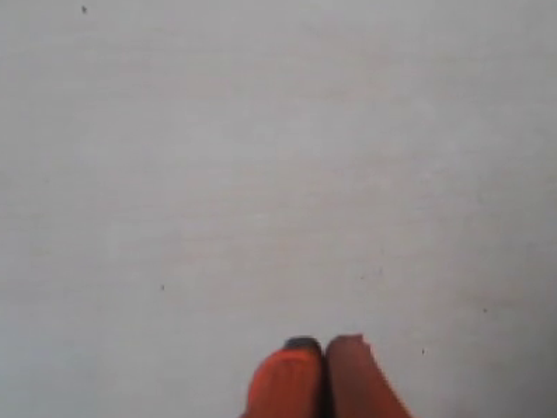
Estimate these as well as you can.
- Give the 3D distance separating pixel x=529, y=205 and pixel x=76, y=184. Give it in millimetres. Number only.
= 180
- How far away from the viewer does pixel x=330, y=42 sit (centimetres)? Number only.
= 28.3
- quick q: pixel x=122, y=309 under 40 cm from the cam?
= Yes.
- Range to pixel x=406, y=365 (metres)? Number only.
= 0.264
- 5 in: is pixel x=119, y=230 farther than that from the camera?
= Yes.
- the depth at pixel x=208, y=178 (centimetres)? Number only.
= 26.6
